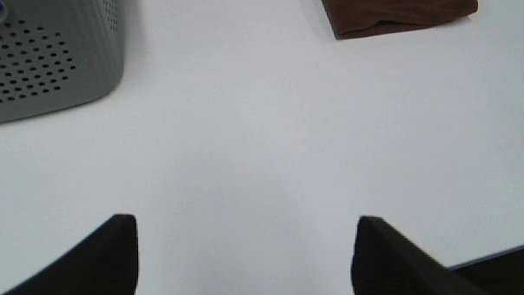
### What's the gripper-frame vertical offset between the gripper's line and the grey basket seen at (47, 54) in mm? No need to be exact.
up by 4 millimetres

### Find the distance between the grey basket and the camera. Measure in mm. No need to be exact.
roughly 370 millimetres

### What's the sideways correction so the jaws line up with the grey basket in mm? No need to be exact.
left by 168 millimetres

